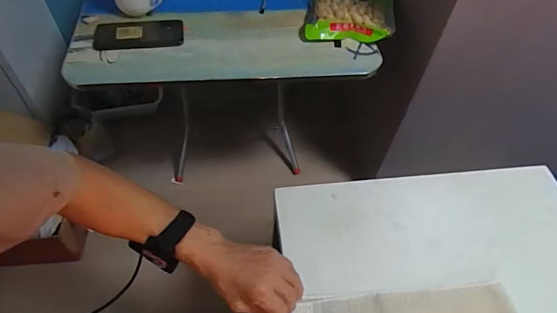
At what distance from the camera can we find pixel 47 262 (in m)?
0.95

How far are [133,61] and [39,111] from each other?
0.54 m

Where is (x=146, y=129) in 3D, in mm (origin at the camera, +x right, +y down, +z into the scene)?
(-384, -79, 1117)

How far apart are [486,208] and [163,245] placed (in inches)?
19.84

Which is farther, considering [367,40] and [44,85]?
[44,85]

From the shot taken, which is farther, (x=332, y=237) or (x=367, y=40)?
(x=367, y=40)

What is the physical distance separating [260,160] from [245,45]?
0.49 metres

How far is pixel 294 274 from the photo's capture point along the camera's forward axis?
502mm

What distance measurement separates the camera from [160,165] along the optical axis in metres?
1.10

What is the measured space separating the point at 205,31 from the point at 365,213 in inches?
18.08

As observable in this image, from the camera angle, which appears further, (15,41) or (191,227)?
(15,41)

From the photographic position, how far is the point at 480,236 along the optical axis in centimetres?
60.8

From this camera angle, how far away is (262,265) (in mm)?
474

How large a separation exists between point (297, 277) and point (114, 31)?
0.55 meters

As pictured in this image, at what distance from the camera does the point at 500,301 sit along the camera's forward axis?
1.743 ft

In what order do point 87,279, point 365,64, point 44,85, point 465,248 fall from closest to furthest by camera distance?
point 465,248, point 365,64, point 87,279, point 44,85

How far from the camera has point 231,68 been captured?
69.3cm

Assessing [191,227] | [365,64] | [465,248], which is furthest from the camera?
[365,64]

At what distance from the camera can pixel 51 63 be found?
1.10 metres

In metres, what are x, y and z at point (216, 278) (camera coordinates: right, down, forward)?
(-0.076, 0.148, 0.466)

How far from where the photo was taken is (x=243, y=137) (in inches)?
45.86

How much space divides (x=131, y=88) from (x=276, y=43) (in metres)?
0.67

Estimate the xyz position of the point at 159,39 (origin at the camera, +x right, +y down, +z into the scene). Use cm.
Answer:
(-22.5, -22.2, 72.5)
